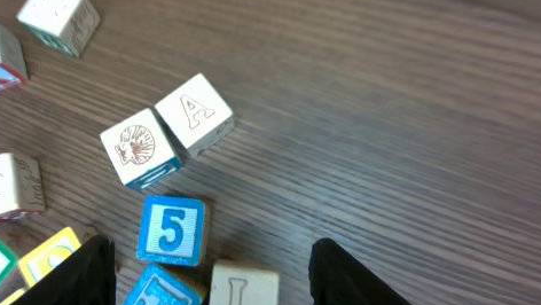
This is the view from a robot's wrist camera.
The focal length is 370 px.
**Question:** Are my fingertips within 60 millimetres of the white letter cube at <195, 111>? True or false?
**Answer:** False.

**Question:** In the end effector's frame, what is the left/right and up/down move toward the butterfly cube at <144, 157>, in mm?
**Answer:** You'd move 39 millimetres to the left and 24 millimetres down.

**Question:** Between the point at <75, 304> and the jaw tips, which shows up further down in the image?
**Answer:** In the image, the point at <75, 304> appears further down.

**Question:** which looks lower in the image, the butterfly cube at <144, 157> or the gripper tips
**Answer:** The gripper tips are lower in the image.

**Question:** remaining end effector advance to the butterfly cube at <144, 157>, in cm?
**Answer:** Estimated 9.1 centimetres.

